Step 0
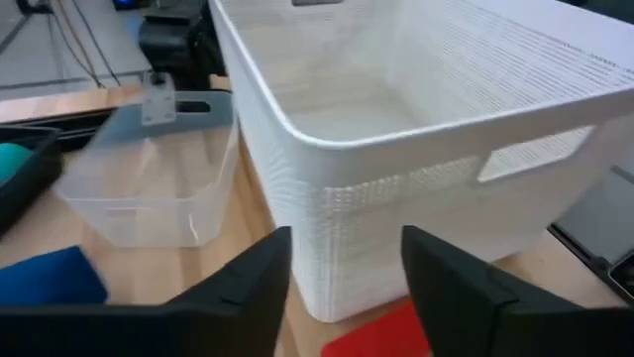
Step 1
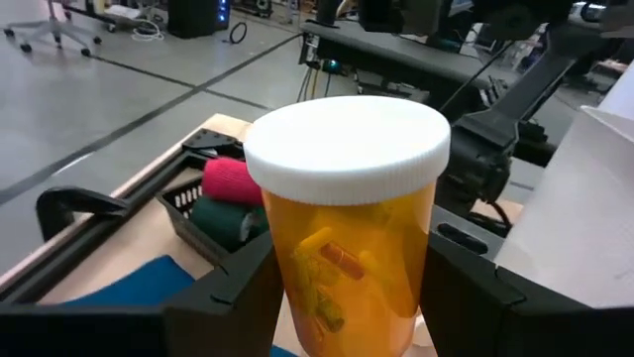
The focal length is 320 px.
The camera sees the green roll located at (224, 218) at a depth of 31.7 cm.
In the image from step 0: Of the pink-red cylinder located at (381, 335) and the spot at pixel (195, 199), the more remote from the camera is the spot at pixel (195, 199).
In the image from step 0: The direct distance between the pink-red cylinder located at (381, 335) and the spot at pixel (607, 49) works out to 29.0 cm.
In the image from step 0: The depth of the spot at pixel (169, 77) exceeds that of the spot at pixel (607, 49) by 19.4 cm.
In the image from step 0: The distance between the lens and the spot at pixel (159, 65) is 42.9 cm.
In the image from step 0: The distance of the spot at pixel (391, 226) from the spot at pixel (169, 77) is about 39.9 cm.
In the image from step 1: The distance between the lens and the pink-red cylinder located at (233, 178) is 31.4 cm.
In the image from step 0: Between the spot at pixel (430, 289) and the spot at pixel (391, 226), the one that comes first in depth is the spot at pixel (430, 289).
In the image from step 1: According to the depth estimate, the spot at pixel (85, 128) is 194.9 cm from the camera.
